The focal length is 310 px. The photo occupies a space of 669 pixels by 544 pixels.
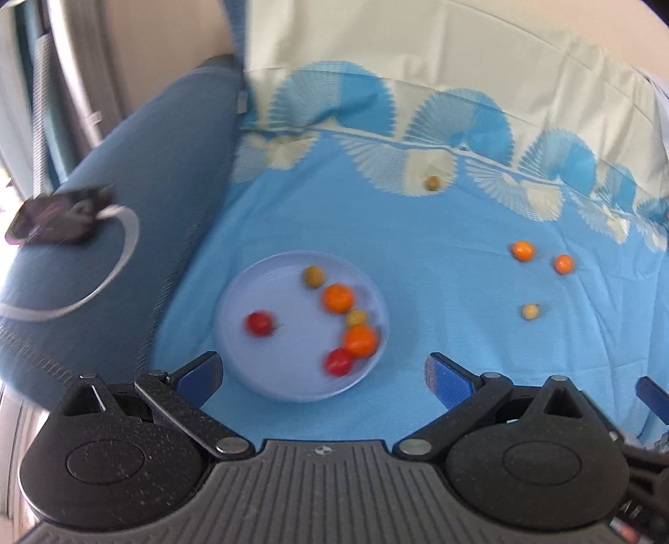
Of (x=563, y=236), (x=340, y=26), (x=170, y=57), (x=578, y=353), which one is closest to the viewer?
(x=578, y=353)

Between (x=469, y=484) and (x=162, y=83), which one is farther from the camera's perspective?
(x=162, y=83)

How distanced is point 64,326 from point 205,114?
0.395 metres

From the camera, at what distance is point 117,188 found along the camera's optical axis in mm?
279

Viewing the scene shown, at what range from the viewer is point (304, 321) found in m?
0.364

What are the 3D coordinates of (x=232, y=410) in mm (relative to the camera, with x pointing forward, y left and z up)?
(294, 98, -135)

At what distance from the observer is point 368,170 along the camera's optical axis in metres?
0.525

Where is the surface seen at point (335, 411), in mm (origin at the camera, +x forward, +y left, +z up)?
(306, -9, -138)

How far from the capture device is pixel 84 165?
0.964ft

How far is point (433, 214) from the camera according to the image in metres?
0.501

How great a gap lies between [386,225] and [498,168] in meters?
0.351

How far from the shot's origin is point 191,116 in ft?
1.342

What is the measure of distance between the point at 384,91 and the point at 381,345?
1.579 feet

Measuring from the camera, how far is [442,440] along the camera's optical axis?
6.2cm

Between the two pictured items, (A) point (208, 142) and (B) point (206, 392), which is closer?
(B) point (206, 392)

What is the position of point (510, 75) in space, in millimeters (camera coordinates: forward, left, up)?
(468, -393, 438)

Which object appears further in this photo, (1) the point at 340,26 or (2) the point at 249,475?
(1) the point at 340,26

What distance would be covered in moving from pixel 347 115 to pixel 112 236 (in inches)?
18.97

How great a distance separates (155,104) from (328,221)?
36.4 centimetres

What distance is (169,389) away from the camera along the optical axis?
81 millimetres

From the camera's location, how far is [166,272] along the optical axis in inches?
13.40

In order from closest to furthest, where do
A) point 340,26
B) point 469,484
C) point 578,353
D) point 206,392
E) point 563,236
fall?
1. point 469,484
2. point 206,392
3. point 578,353
4. point 340,26
5. point 563,236

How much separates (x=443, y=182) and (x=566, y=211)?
319 mm
